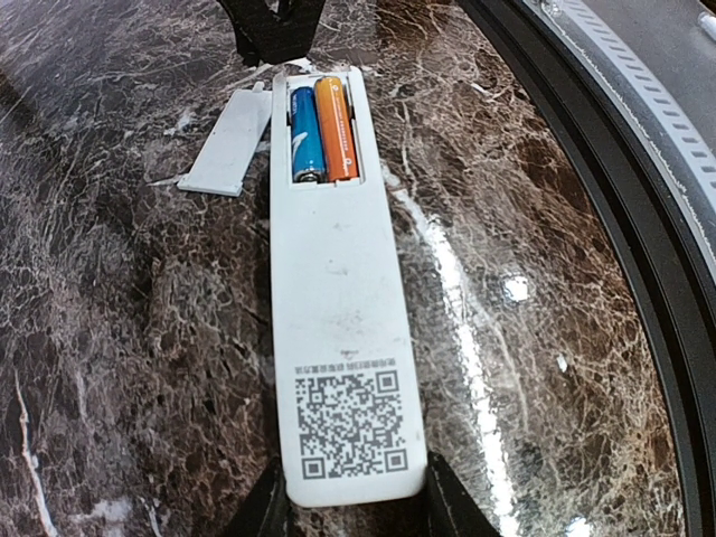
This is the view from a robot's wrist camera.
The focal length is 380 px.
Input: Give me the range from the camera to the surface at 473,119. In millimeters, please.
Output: About 157 millimeters from the camera.
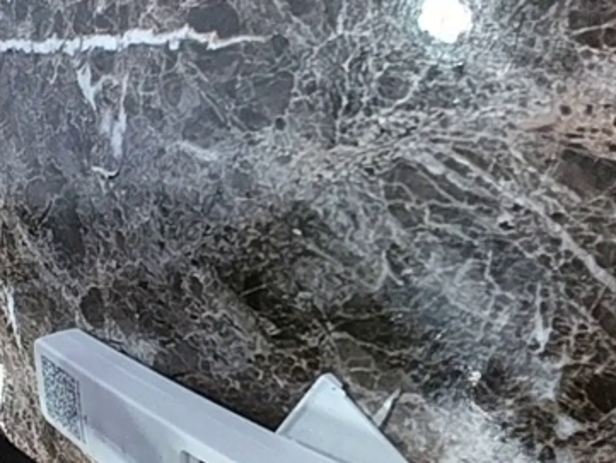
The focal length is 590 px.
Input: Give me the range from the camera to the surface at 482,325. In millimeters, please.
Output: About 120 millimeters from the camera.
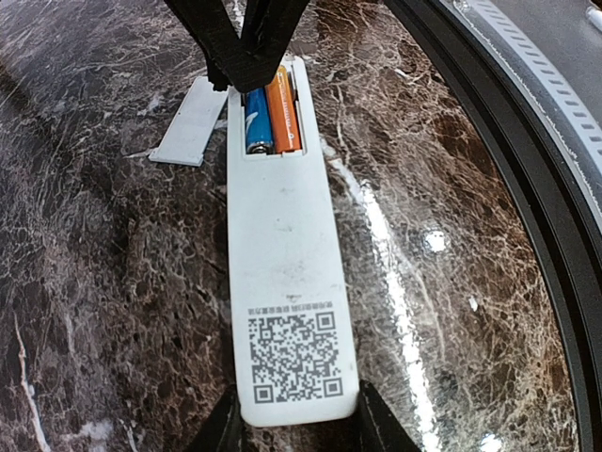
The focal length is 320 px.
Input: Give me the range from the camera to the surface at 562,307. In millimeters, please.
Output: About 107 millimeters from the camera.
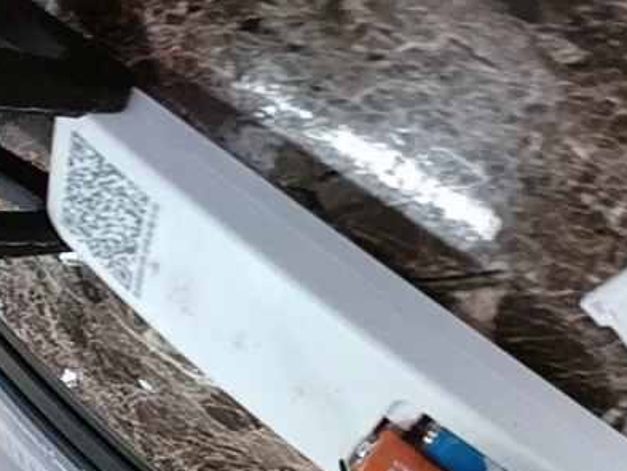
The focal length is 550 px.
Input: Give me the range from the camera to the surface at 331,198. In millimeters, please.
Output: About 101 millimeters from the camera.
